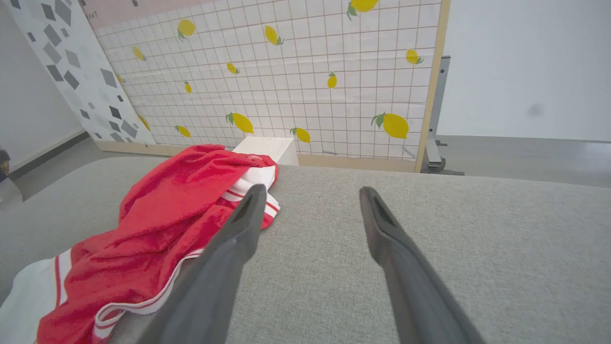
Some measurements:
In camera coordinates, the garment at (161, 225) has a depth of 24.8 centimetres.
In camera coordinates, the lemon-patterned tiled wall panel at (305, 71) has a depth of 77.0 centimetres.
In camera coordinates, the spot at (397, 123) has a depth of 77.9 centimetres.
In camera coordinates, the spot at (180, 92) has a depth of 97.9 centimetres.
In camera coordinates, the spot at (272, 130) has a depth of 95.8 centimetres.
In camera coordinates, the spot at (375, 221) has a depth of 8.5 centimetres.
